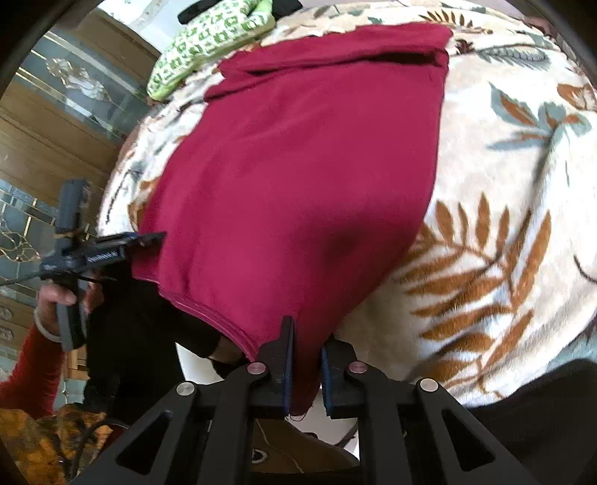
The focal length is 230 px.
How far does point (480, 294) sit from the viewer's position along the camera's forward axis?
0.095 m

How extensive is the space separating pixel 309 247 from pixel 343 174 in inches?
2.22

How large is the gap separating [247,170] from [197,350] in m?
0.378

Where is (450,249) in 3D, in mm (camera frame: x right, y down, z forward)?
(87, -9, 113)

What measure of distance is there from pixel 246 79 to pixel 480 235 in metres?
0.368

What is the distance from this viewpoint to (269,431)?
1.013 ft

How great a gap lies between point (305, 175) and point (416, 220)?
8.3 centimetres

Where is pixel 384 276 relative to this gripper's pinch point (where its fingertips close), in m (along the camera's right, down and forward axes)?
(0.048, -0.030, 0.000)

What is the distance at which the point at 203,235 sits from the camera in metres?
0.181

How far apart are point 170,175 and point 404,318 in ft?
1.053

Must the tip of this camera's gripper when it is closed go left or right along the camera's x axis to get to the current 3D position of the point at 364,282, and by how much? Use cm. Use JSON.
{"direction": "right", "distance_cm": 3.5}

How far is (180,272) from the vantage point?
0.591 ft

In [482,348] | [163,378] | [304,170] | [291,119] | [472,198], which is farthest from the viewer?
[163,378]

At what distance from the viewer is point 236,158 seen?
0.181 m

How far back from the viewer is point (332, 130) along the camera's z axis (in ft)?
0.535

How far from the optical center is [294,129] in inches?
6.87

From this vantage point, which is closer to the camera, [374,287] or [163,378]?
[374,287]

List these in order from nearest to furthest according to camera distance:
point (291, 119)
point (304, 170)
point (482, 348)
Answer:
point (482, 348) < point (304, 170) < point (291, 119)

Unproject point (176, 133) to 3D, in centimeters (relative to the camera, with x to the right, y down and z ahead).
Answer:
(-23.5, -25.0, 34.0)

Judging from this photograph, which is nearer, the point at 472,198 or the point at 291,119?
the point at 472,198

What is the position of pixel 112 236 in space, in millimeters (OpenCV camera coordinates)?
(-261, -39, 241)

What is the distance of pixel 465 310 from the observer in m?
0.099

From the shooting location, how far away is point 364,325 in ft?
0.432

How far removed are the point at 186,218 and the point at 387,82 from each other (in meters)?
0.235

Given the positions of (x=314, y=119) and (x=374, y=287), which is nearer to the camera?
(x=374, y=287)

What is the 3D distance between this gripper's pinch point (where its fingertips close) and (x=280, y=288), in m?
0.032

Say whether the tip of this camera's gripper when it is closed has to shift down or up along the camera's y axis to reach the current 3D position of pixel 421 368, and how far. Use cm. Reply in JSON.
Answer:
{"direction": "down", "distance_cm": 2.1}
